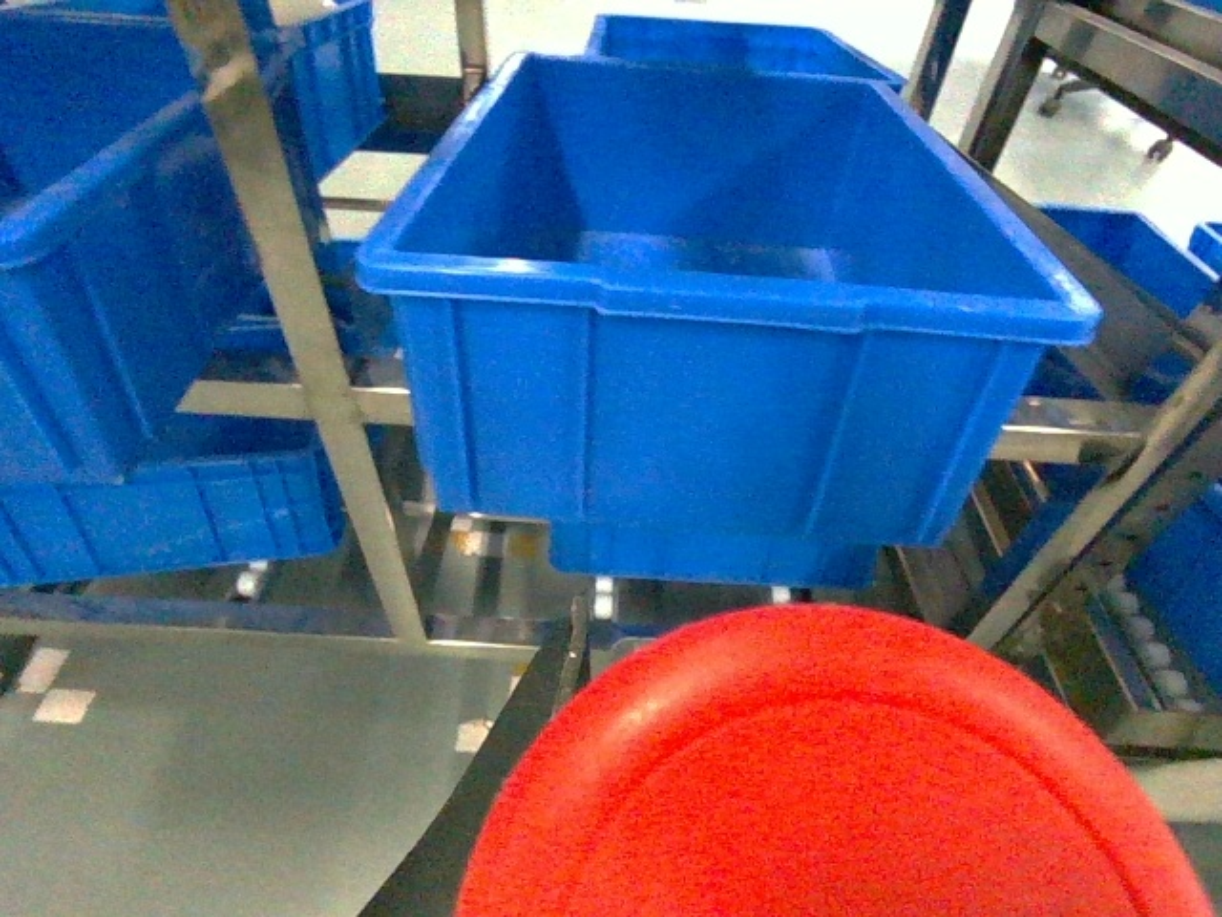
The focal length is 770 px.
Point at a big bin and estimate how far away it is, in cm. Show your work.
Pixel: (716, 325)
Opposite edges: (358, 274), (1093, 329)
Size in pixels = √((1093 - 358)² + (329 - 274)²) = 737 px
Real size ≈ 34.6 cm
Distance = focal length · real size / size in pixels = 770 · 34.6 / 737 = 36.1 cm
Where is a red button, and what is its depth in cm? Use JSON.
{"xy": [841, 774], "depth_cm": 8.2}
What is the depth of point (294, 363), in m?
0.557
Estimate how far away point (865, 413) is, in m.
0.406
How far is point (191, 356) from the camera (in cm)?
55.6
